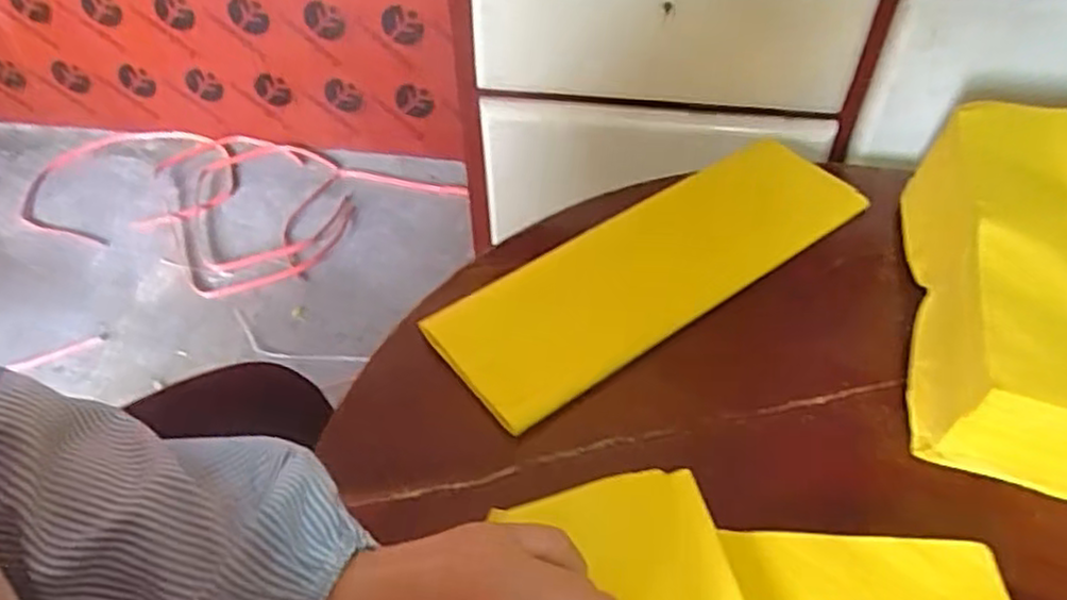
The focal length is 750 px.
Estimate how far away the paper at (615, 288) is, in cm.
54.8
